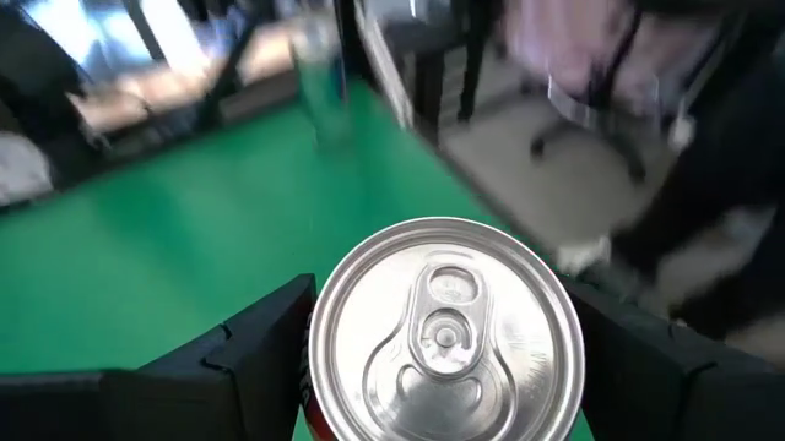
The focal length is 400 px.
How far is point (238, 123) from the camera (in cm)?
54.5
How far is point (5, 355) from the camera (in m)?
0.348
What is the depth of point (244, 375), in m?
0.065
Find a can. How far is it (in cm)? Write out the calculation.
Position in the image: (445, 342)
Edge pixels: (310, 329), (579, 329)
Apparent size = 579 − 310 = 269 px
Actual size ≈ 5.9 cm
Depth = focal length × actual size / apparent size = 400 × 5.9 / 269 = 8.8 cm
